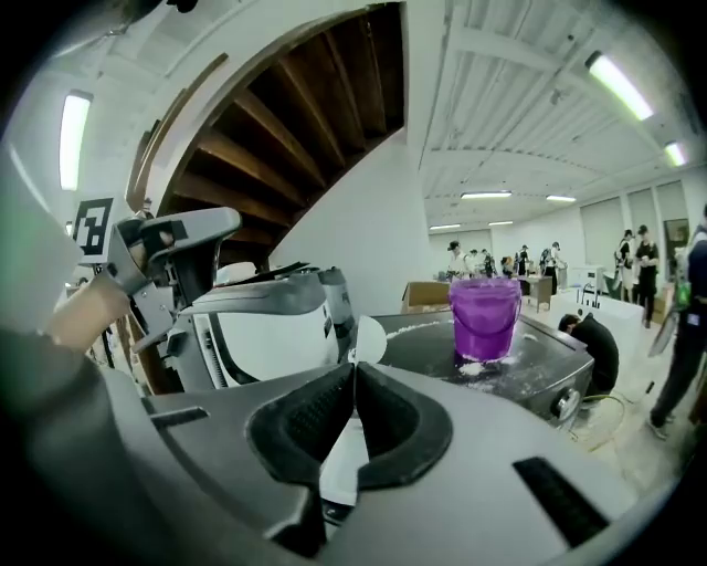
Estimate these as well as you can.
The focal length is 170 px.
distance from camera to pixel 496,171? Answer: 2.18 metres
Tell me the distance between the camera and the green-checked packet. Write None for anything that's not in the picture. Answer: None
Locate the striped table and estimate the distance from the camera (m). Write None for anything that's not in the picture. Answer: None
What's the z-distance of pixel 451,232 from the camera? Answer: 4.24 metres
